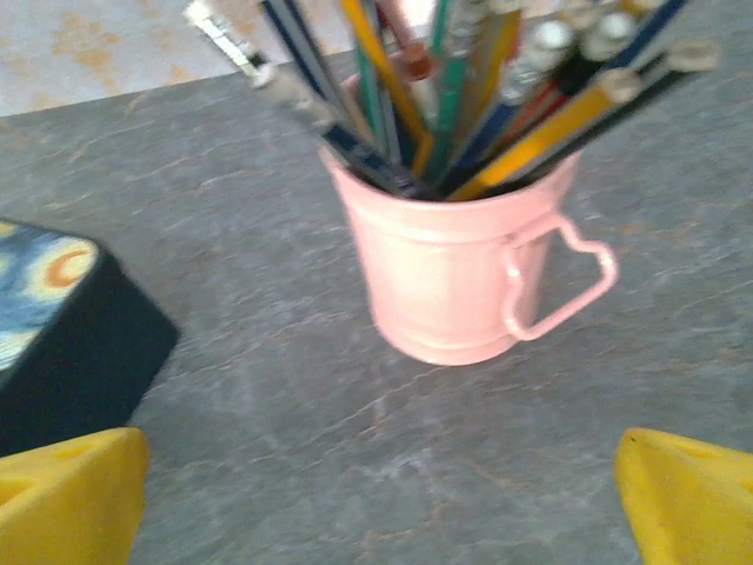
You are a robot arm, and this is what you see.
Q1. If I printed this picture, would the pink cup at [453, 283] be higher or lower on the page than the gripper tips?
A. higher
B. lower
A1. A. higher

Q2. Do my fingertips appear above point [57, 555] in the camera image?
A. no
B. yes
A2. B. yes

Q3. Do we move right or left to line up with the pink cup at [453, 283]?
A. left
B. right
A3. B. right

